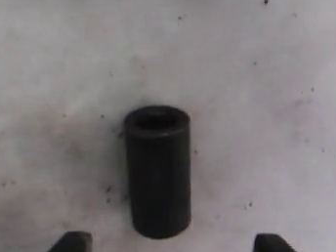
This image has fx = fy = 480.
pixel (287, 59) or pixel (99, 41) in front:
pixel (99, 41)
the black sleeve seen at (157, 172) z-depth:
133 mm
pixel (289, 18) depth (from camera):
149 mm
measured depth of pixel (148, 209):
139 mm
Euclidean pixel (148, 209)–the black sleeve seen at (157, 172):
13 mm
Distance (pixel (99, 41), pixel (289, 18)):
61 mm
lens-to-pixel (184, 4) distance:
131 mm
pixel (149, 196) camera depth:
137 mm
